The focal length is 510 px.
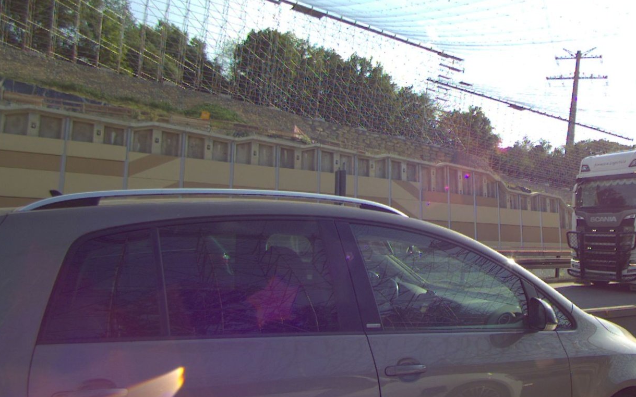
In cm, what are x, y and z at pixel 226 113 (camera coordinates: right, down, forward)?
(-1166, -1054, 6993)

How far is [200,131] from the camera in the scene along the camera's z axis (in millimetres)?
54869

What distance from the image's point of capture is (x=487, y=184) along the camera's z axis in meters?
74.1

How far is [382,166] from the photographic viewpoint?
2554 inches

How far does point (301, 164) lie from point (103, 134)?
65.8 ft

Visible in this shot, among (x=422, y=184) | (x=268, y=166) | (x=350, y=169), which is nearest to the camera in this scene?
(x=268, y=166)

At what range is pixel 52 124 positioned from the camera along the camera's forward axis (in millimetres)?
49814

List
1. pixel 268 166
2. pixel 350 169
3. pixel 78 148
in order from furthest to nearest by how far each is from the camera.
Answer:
1. pixel 350 169
2. pixel 268 166
3. pixel 78 148

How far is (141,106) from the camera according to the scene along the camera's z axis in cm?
6383

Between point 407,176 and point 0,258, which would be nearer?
point 0,258

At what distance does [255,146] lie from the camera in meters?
57.8

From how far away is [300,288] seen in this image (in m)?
3.40

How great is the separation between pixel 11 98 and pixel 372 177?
120ft

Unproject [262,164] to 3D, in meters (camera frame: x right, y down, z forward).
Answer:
(-5.84, -3.42, 57.10)

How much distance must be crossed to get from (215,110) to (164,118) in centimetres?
921

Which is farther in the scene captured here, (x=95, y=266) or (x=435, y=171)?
(x=435, y=171)

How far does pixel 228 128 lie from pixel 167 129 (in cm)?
647

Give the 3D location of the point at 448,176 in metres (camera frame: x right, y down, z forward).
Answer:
(18.35, -2.95, 70.52)

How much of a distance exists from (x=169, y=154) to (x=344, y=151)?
20.3 meters

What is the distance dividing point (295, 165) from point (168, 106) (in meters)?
19.7

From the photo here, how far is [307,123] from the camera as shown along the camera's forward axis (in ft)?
263

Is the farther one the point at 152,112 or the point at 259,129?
the point at 259,129

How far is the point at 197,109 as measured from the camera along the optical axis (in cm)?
6852
